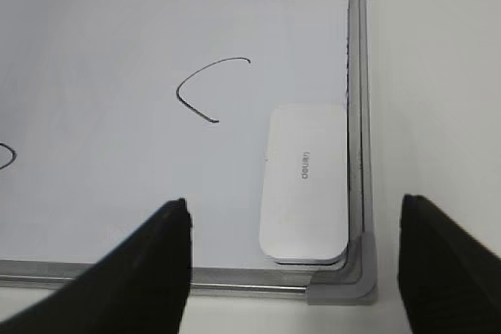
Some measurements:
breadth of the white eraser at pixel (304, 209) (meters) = 0.06
